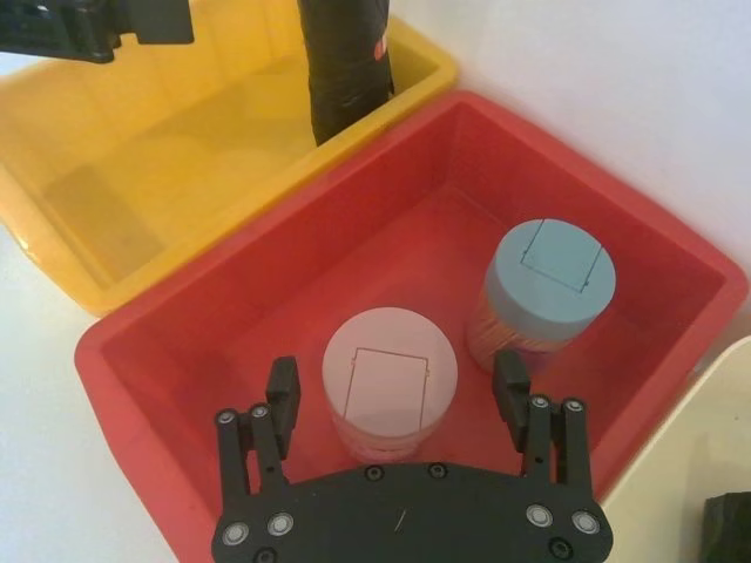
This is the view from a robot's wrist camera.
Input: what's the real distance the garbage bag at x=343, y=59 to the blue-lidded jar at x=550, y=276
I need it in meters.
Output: 0.153 m
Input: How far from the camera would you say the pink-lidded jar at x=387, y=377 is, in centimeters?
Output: 16.4 cm
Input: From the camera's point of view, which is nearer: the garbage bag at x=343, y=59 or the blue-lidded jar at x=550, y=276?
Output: The blue-lidded jar
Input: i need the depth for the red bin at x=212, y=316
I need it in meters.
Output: 0.228 m
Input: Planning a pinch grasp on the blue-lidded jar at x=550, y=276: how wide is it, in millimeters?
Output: 46 mm
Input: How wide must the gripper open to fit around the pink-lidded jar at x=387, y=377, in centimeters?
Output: 4.8 cm
